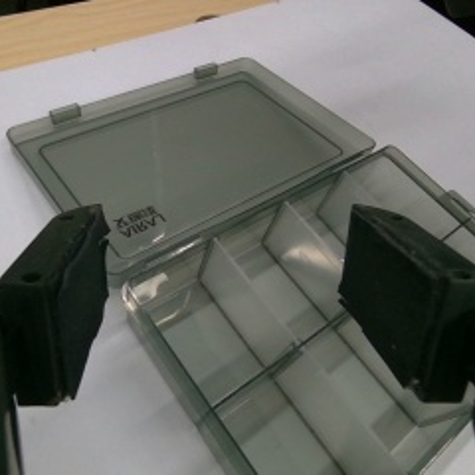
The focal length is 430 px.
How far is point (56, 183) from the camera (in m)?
0.25
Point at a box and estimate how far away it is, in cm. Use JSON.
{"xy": [226, 173], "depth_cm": 28.6}
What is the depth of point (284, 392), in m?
0.21
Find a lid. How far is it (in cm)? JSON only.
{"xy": [187, 149], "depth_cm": 29.2}
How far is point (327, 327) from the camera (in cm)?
23.4
